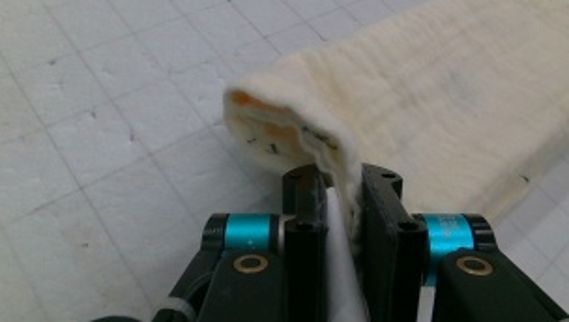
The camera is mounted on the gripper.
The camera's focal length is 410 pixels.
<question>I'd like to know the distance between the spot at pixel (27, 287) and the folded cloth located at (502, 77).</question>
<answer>15.8 centimeters.</answer>
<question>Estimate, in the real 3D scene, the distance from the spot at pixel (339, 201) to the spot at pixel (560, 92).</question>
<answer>10.5 centimeters.</answer>
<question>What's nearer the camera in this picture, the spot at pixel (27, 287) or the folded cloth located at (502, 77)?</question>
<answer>The spot at pixel (27, 287).</answer>
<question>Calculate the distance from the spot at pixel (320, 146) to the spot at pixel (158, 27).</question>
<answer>8.9 centimeters.</answer>
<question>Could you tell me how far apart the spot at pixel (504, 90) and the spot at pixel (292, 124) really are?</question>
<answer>8.9 centimeters.</answer>
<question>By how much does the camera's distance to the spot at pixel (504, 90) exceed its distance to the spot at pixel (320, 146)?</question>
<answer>4.7 centimeters.</answer>
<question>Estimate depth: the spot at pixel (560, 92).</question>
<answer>14.1 centimeters.</answer>
